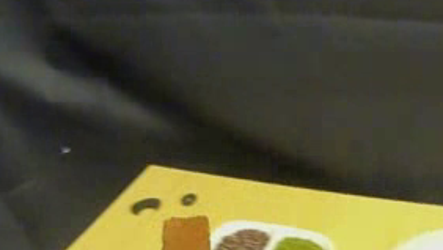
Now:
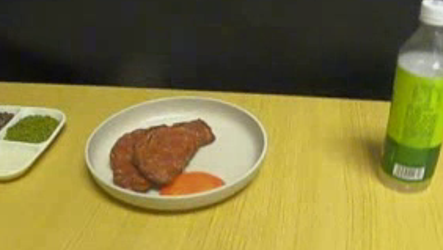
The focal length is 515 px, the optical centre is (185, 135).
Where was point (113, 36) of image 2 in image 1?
[376, 140]
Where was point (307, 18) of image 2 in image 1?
out of view
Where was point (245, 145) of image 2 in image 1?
out of view
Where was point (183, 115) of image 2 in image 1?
out of view
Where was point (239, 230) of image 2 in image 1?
out of view
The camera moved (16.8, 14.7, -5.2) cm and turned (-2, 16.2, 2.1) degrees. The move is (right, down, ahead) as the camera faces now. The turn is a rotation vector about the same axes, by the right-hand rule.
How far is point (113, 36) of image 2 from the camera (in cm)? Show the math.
Match in image 1: (376, 140)
Lens distortion: too large to triangulate
Depth ≈ 75.0 cm
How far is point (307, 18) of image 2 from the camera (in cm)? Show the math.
Match in image 1: out of view, so can't triangulate
Depth ≈ 66.4 cm
